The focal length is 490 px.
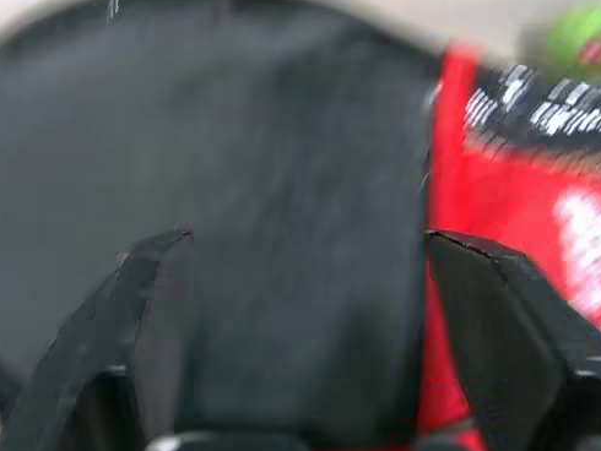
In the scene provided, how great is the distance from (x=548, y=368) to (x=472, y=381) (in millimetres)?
16

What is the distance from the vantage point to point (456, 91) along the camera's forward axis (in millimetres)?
176

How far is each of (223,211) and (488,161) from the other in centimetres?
8.8

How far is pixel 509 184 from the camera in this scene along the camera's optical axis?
158mm

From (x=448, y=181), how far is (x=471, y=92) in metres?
0.040

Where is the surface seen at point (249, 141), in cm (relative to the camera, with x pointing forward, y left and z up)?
(16.2, 1.7, 2.8)

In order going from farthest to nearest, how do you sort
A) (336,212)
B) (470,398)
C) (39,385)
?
(336,212)
(470,398)
(39,385)

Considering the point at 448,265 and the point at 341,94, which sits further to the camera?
the point at 341,94

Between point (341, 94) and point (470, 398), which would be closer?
point (470, 398)

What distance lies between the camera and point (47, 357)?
0.195 feet

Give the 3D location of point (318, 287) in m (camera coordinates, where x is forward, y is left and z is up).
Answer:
(0.136, -0.005, -0.017)

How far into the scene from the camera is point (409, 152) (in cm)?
16.4

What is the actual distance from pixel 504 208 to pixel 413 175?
0.029 metres

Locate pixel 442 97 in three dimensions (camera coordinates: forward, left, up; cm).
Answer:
(17.6, -5.1, 4.6)

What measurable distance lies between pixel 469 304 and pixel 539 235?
8.1cm

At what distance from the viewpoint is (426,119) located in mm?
172

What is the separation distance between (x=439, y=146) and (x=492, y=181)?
21mm

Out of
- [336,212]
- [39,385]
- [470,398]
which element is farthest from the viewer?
[336,212]

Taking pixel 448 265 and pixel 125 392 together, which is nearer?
pixel 125 392

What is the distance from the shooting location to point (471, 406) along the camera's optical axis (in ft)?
0.265

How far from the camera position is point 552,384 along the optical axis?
6.6 cm

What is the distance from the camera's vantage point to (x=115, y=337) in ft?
0.206

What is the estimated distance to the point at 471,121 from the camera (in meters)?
0.168
